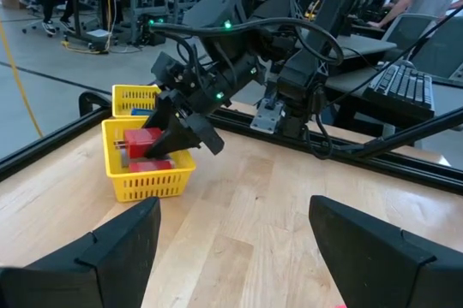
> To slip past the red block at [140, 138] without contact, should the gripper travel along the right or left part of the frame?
Right.
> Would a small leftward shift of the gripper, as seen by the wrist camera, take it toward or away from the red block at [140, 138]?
Toward.
